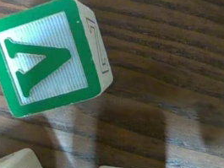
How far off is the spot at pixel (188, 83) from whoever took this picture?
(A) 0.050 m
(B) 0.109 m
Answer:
B
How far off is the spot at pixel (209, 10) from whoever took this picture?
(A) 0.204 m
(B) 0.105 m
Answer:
B
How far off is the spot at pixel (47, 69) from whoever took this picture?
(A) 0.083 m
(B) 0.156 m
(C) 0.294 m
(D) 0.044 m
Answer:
A
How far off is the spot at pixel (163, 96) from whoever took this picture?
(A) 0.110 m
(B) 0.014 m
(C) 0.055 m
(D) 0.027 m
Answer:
A
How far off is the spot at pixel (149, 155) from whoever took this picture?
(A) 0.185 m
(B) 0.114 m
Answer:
B
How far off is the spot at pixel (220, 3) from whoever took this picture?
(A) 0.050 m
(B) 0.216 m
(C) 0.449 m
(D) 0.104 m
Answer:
D
